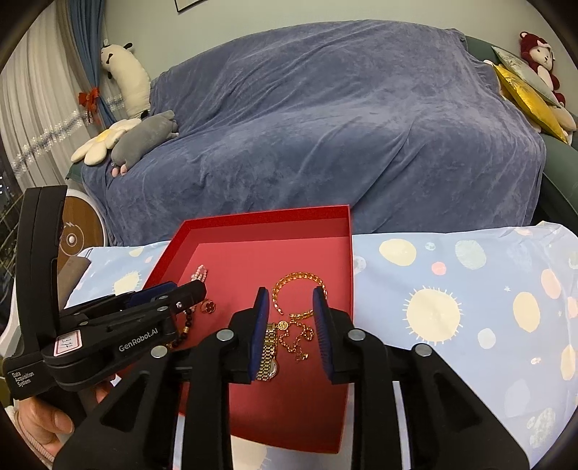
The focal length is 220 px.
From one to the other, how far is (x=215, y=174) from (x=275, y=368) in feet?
2.22

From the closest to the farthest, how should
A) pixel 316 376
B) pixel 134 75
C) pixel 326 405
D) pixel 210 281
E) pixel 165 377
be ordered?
pixel 165 377, pixel 326 405, pixel 316 376, pixel 210 281, pixel 134 75

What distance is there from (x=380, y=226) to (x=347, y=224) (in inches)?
18.15

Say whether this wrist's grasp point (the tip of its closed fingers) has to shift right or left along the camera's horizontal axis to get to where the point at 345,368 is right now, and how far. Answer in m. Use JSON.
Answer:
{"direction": "right", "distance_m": 0.017}

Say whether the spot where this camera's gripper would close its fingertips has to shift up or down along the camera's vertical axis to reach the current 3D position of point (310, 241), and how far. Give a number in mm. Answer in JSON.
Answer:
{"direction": "up", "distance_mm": 28}

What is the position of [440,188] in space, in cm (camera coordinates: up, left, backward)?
(14.4, -47.2, -56.6)

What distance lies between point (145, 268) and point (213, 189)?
475 millimetres

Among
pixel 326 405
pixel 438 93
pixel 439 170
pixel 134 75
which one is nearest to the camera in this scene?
pixel 326 405

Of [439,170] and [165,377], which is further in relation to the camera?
[439,170]

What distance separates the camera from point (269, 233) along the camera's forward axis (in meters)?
0.29

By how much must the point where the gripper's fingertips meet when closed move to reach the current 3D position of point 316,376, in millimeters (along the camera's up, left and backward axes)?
(-87, -23, -36)

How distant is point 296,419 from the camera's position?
139mm

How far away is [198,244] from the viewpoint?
33.5cm

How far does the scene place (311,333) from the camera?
195 millimetres

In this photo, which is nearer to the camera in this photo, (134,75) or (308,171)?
(308,171)

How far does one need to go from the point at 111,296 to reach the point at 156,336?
10.2 centimetres

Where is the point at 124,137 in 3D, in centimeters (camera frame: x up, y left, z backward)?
(50.7, 86.5, -84.4)

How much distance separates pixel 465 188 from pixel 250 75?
3.364ft

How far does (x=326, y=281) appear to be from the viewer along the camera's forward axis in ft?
0.78

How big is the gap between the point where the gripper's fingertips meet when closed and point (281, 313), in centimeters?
9.9

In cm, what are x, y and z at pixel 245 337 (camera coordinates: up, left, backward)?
(-3.9, 1.7, -7.8)

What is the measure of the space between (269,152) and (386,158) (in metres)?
0.35

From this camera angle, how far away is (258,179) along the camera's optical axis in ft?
2.28

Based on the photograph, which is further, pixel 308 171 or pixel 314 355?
pixel 308 171

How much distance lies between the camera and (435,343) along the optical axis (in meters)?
0.16

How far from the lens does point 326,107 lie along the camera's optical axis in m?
0.76

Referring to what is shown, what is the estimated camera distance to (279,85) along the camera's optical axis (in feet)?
2.76
